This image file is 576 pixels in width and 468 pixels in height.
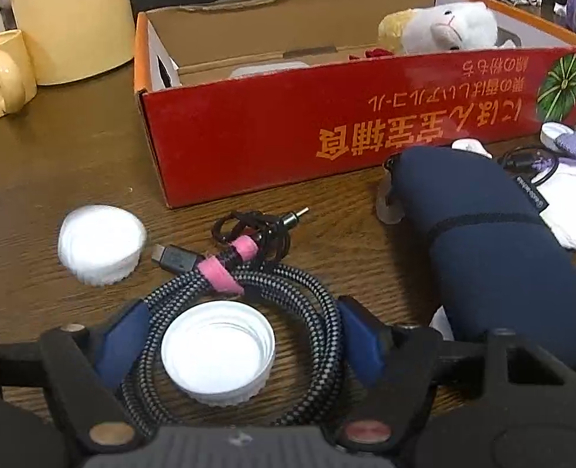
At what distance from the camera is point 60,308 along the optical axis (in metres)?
0.187

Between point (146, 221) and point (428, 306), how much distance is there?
6.06 inches

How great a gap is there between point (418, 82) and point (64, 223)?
8.66 inches

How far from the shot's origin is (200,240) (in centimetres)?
22.1

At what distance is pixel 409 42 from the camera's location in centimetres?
31.4

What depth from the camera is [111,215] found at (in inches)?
8.38

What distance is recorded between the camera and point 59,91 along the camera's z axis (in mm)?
408

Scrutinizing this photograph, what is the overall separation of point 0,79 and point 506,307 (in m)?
0.423

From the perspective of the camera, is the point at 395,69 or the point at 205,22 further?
the point at 205,22

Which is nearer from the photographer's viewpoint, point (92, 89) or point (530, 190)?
point (530, 190)

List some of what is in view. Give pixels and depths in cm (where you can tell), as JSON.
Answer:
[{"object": "coiled braided cable", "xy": [245, 293]}, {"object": "navy pouch", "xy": [491, 258], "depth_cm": 15.2}, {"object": "white bottle cap", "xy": [217, 355], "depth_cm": 14.9}, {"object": "red cardboard box", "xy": [363, 123], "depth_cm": 23.7}, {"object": "plush toy", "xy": [445, 27], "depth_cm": 27.3}]

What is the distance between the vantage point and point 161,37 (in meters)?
0.375

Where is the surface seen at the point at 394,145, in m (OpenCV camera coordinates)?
(0.064, -0.052, 0.253)

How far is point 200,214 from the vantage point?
237 millimetres

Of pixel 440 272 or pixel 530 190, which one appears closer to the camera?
pixel 440 272

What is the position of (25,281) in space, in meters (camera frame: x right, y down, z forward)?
(-0.137, 0.028, 0.201)

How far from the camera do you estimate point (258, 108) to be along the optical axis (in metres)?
0.211

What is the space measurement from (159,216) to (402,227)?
5.19 inches
